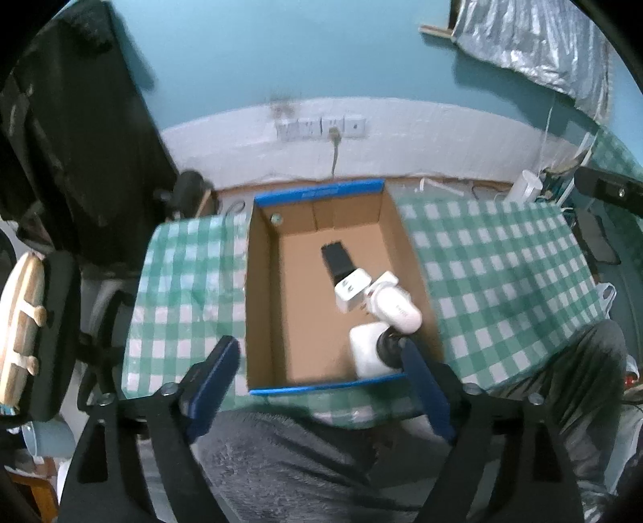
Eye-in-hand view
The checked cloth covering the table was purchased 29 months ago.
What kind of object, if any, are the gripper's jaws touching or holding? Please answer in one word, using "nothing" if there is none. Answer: Nothing
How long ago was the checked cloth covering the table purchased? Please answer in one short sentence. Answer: The checked cloth was purchased 29 months ago.
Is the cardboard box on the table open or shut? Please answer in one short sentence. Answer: The cardboard box is open.
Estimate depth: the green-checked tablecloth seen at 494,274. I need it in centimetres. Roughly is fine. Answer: 42 centimetres
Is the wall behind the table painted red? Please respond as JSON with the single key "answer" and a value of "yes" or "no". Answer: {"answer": "no"}
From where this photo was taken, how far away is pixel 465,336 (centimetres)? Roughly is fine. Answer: 35 centimetres
